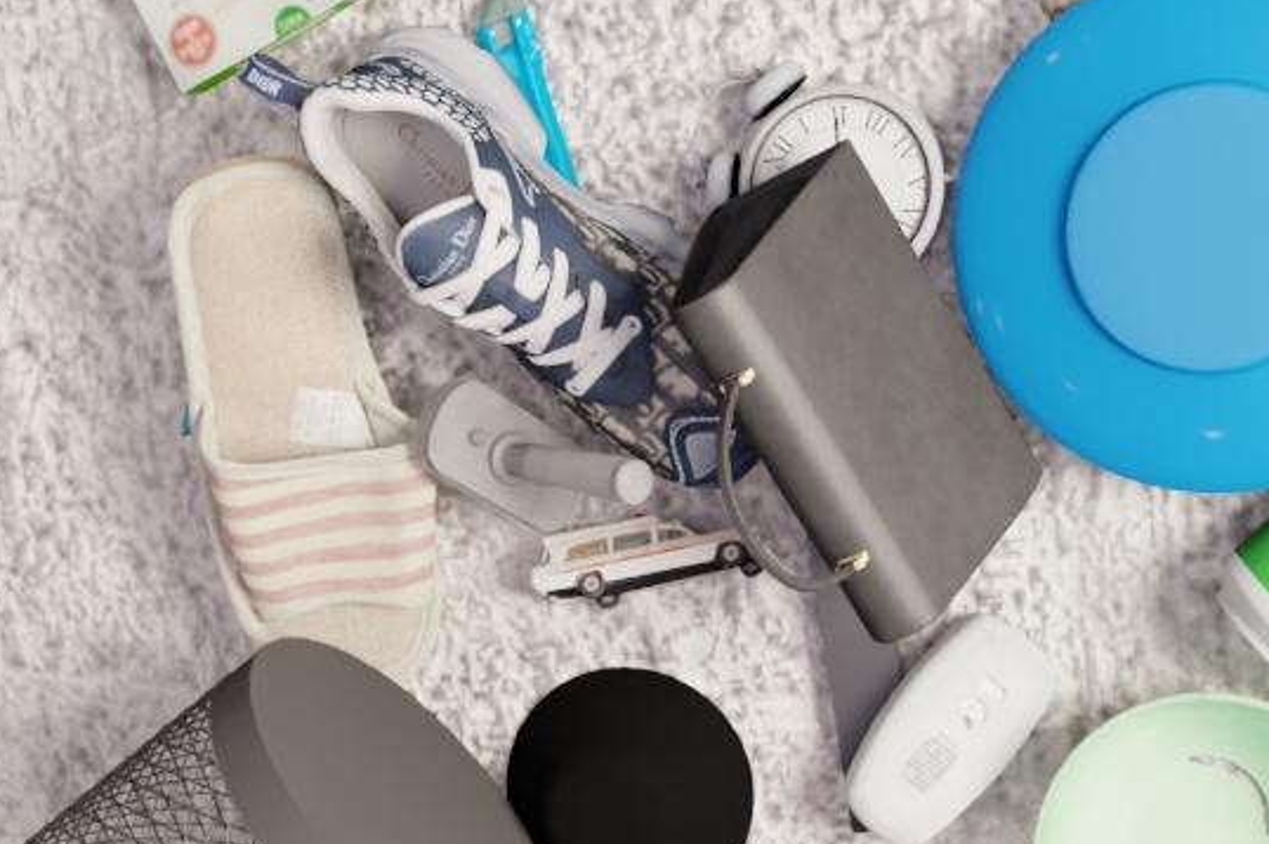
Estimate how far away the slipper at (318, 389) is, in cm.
100.2
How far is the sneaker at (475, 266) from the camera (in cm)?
94.3
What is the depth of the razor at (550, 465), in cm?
96.4
